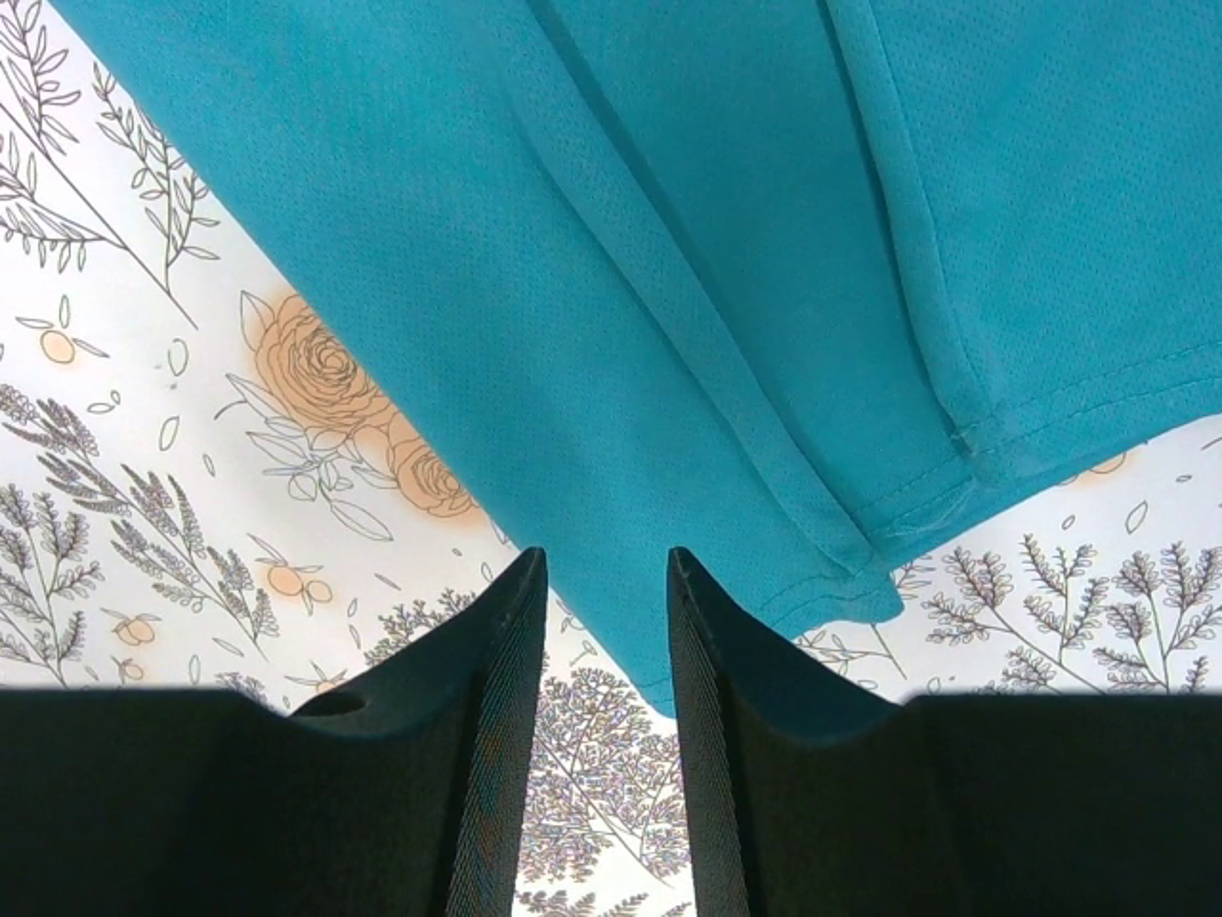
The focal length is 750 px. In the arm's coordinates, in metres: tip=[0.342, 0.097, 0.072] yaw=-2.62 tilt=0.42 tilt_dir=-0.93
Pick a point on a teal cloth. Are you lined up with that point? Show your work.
Teal cloth: at (774, 287)
Going straight down, the gripper lands at: (618, 446)
Offset right in the image ≈ 0.036 m
Offset up in the image ≈ 0.043 m
Image right, in the arm's axes = (cos(yaw), sin(yaw)) = (cos(-2.62), sin(-2.62)) = (-0.867, -0.498)
Image up, in the arm's axes = (-sin(yaw), cos(yaw)) = (0.498, -0.867)
Move = offset right · image right + offset up · image up = 0.036 · (-0.867, -0.498) + 0.043 · (0.498, -0.867) = (-0.010, -0.055) m
New position = tip + move = (0.342, 0.097) + (-0.010, -0.055) = (0.332, 0.042) m
Length of the move = √((-0.010)² + (-0.055)²) = 0.056 m
Lined up (within 0.02 m)? 0.056 ≥ 0.02, so no
